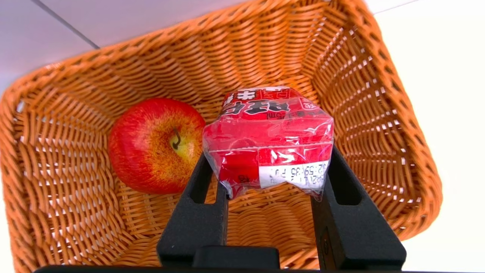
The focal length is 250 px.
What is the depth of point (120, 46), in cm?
19.0
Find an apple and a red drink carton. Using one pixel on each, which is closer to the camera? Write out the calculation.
Apple: pixel (157, 146), depth ≈ 17.8 cm
Red drink carton: pixel (265, 132), depth ≈ 8.1 cm
Comparison: 8.1 < 17.8
Closer: red drink carton
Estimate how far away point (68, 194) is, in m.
0.21
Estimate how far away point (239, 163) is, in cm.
7.8
